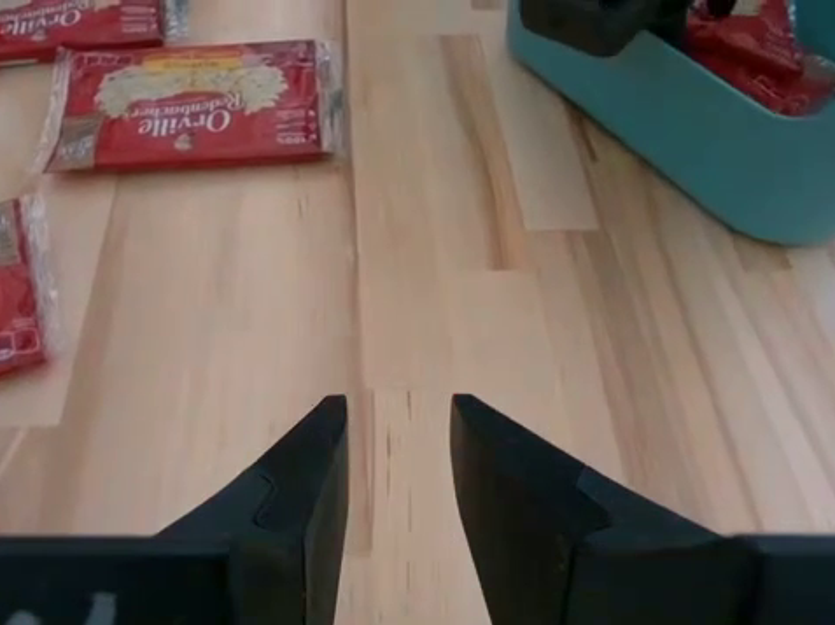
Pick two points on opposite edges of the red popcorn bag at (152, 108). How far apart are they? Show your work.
True span ≈ 18.0 cm
Edges: (50, 114), (340, 98)
Span in the image = sqrt((340 - 50)^2 + (114 - 98)^2) = 290 px
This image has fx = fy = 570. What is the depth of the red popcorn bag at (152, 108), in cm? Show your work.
Depth = focal length * true span / span in the image = 570 * 18.0 / 290 = 35.4 cm
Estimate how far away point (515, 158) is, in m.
0.34
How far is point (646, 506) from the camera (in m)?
0.06
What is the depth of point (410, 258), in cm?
30.1
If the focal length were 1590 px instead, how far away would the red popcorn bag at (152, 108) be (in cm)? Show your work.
Depth = focal length * true span / span in the image = 1590 * 18.0 / 290 = 98.7 cm
